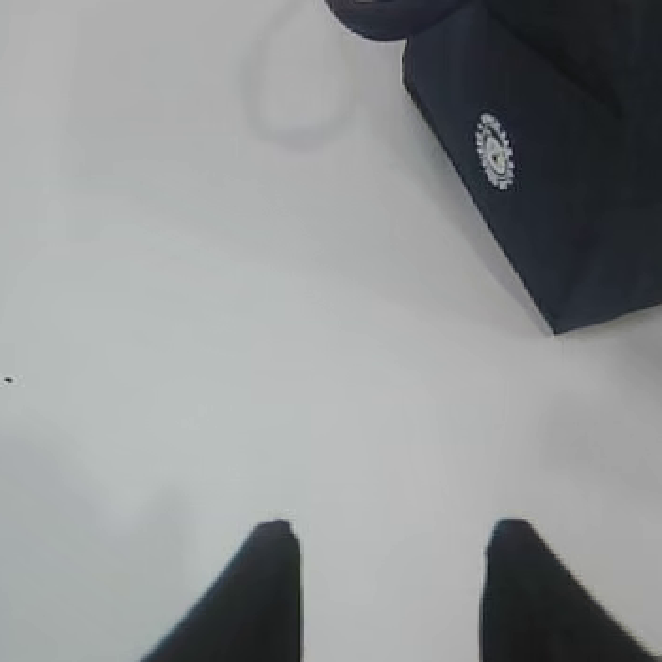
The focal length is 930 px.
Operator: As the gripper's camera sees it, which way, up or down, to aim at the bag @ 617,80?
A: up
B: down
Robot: A: up
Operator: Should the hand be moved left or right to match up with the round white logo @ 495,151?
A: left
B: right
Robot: B: right
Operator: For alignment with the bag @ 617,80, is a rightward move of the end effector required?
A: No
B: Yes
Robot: B: Yes
